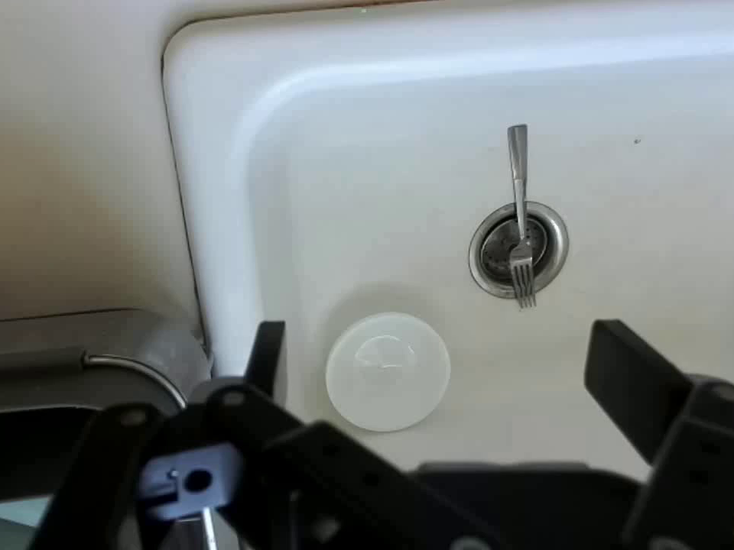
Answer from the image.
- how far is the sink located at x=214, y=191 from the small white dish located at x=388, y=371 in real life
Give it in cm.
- ~33.7 cm
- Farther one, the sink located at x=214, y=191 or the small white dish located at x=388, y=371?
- the small white dish
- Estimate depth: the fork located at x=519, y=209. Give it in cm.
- ~62.5 cm
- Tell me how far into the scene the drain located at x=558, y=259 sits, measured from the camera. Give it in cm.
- ~65.3 cm
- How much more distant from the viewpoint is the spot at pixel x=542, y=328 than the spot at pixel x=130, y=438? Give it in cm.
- ~57.2 cm
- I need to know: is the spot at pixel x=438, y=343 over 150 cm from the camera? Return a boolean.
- false
